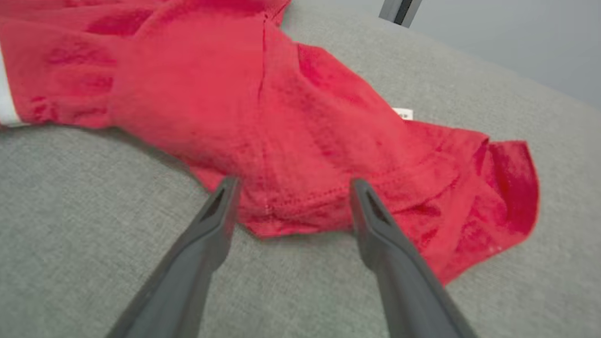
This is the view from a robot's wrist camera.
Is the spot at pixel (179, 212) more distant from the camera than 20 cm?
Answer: no
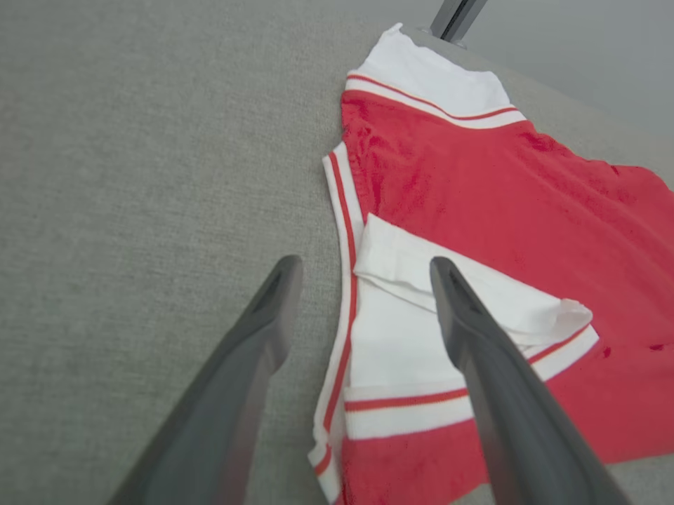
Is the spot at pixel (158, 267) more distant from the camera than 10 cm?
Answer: yes
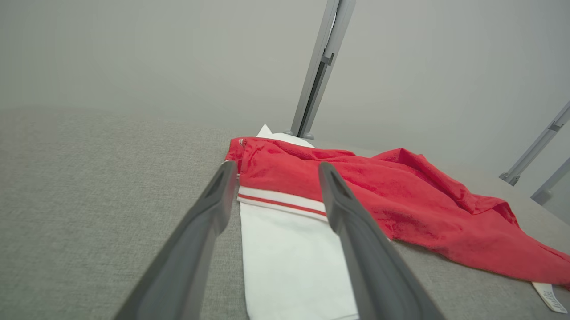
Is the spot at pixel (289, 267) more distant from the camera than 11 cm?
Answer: yes
